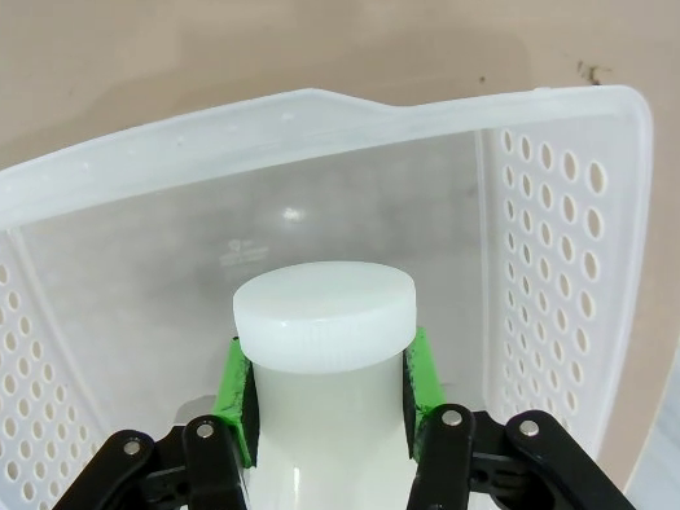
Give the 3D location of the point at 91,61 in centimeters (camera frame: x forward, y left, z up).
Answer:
(13.5, 8.4, 6.6)

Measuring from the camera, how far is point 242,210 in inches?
6.39

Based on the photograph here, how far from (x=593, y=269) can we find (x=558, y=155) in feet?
0.10

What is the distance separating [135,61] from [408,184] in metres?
0.10

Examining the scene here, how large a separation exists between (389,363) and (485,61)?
0.11 metres

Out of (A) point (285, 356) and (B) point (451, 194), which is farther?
(B) point (451, 194)

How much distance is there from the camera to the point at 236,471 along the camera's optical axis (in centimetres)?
8.7

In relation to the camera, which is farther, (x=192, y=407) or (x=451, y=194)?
(x=192, y=407)

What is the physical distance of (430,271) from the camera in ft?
0.59

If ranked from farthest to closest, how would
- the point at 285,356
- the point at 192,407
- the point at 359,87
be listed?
1. the point at 192,407
2. the point at 359,87
3. the point at 285,356

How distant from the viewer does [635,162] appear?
0.09 m

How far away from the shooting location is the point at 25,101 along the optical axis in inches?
5.39

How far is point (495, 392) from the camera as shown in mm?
203

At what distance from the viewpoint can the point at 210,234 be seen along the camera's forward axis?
0.17 meters

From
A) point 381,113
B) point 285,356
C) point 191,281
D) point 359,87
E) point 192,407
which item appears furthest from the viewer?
point 192,407

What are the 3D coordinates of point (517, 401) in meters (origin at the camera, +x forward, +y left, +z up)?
(0.181, -0.074, -0.061)

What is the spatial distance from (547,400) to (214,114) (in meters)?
0.14

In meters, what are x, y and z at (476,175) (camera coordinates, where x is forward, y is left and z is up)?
(0.164, -0.049, 0.029)

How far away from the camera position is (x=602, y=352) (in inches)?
4.42

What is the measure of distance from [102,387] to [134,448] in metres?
0.11

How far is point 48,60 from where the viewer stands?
13.3 centimetres

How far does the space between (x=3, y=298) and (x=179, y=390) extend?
3.34 inches

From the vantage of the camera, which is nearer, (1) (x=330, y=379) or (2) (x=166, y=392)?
(1) (x=330, y=379)
